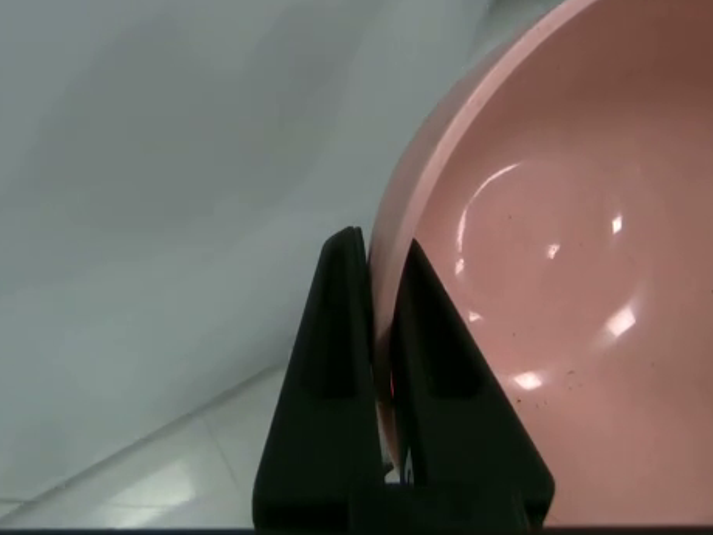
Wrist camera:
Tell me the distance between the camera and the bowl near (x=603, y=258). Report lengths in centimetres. 17.6 cm.
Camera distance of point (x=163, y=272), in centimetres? 26.4 cm.
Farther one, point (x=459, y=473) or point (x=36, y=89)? Point (x=36, y=89).
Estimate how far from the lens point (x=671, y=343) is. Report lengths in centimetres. 17.3 cm.
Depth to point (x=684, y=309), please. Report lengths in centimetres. 17.3 cm.
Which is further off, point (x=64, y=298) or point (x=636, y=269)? Point (x=64, y=298).
